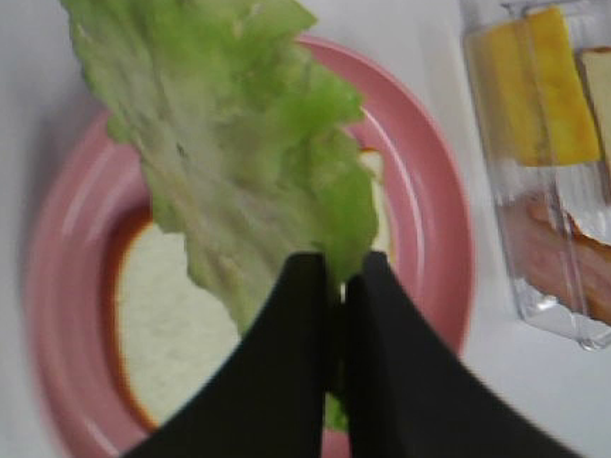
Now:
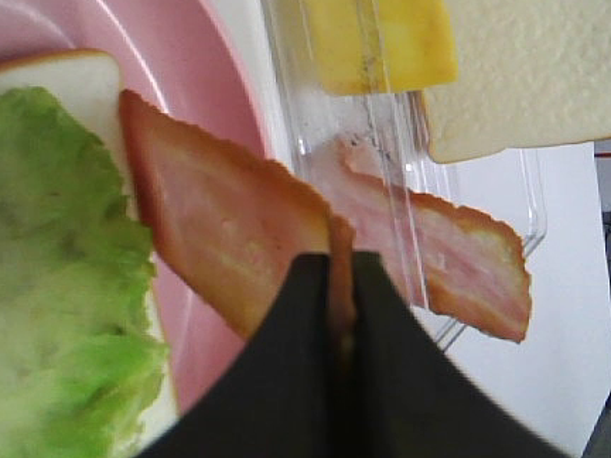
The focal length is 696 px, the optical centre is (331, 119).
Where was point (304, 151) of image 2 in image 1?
[502, 204]
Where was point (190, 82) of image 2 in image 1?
[422, 163]
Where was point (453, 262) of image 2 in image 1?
[601, 283]
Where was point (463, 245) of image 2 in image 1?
[606, 271]
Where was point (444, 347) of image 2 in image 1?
[605, 345]
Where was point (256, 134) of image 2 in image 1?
[462, 194]
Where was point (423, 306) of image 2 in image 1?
[583, 313]
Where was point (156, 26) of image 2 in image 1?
[403, 132]
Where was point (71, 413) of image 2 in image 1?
hidden
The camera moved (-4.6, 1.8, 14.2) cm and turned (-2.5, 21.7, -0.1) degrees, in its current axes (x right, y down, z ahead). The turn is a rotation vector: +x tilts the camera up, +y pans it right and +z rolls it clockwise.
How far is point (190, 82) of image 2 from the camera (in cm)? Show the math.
Same point in image 1: (422, 163)
Lens distortion: small
Corrected for the turn = (422, 163) rotated by (2.5, -21.7, 0.1) degrees = (154, 133)
Parallax in y = 133 - 82 = 51 px
Pixels from centre = 133 - 119 = 14 px
Depth = (focal length * move down - pixels from centre * move ahead) / parallax = (696 * 1.8 - 14 * 14.2) / 51 = (1252.8 - 198.8) / 51 = 1054 / 51 = 20.7 cm
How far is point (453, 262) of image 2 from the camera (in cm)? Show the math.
Same point in image 1: (601, 283)
Lens distortion: small
Corrected for the turn = (601, 283) rotated by (2.5, -21.7, 0.1) degrees = (324, 241)
Parallax in x = 324 - 453 = -129 px
Pixels from centre = 324 - 331 = -7 px
Depth = (focal length * move right - pixels from centre * move ahead) / parallax = (696 * (-4.6) - (-7) * 14.2) / (-129) = (-3201.6 - (-99.4)) / (-129) = -3102.2 / (-129) = 24.0 cm
